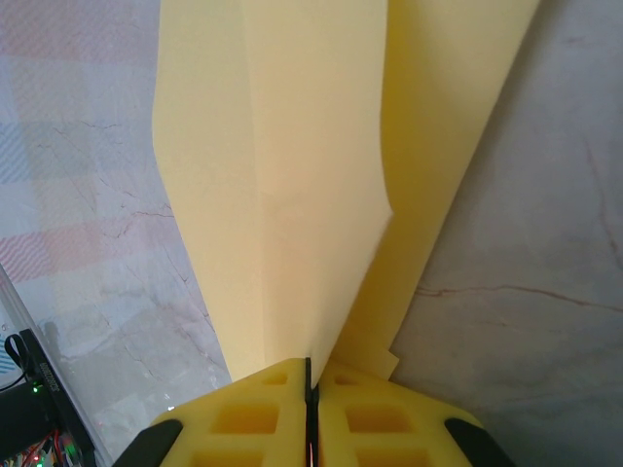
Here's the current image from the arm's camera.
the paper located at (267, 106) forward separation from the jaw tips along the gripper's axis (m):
0.018
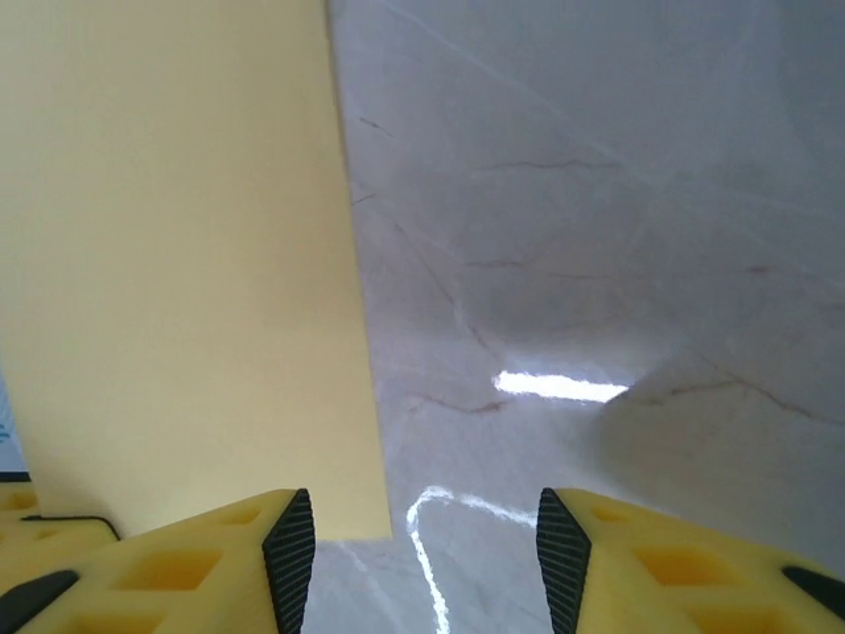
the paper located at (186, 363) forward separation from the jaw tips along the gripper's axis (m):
0.050
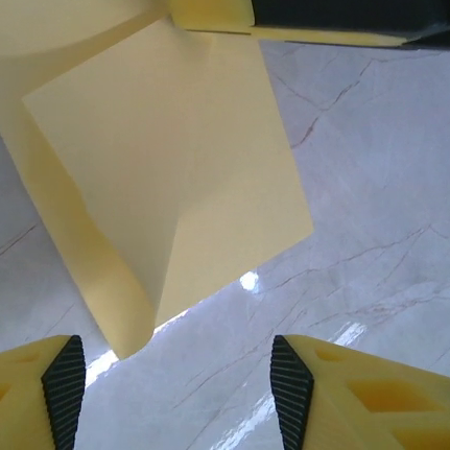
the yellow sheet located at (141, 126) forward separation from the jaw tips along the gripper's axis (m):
0.062
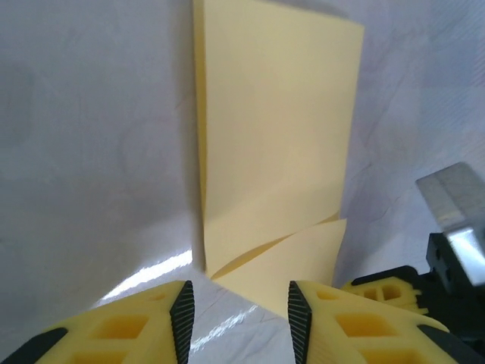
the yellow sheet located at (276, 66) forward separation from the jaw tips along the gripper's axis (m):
0.062
